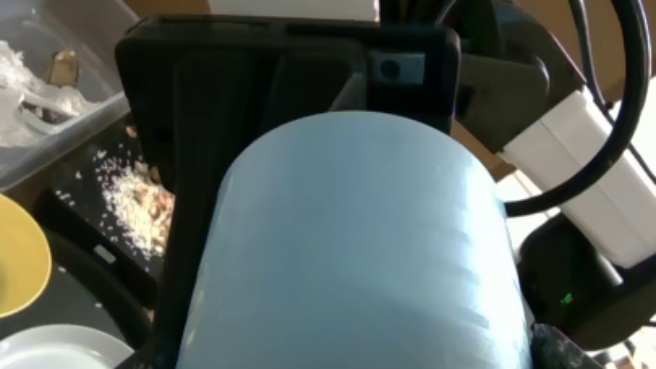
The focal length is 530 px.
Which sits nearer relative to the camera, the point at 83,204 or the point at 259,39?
the point at 259,39

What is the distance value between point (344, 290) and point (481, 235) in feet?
0.103

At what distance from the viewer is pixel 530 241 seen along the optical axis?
1.455 ft

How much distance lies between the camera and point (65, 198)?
57.4 centimetres

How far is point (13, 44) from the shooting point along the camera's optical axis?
650mm

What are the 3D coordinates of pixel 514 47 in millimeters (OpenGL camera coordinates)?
(86, 63, -237)

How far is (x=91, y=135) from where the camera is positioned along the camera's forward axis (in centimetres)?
66.3

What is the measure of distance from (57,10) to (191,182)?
75.0cm

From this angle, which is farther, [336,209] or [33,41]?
[33,41]

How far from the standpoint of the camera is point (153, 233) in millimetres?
643

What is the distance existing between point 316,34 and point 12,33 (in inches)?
25.73

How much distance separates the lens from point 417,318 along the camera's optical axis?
0.076 metres

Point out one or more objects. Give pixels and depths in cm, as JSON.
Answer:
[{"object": "cup", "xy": [355, 305], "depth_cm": 7.7}]

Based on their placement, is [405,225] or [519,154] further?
[519,154]

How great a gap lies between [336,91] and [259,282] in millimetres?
63

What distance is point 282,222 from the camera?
0.090 m

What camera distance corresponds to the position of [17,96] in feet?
1.884

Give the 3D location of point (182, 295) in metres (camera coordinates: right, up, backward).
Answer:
(-0.028, -0.022, -0.104)
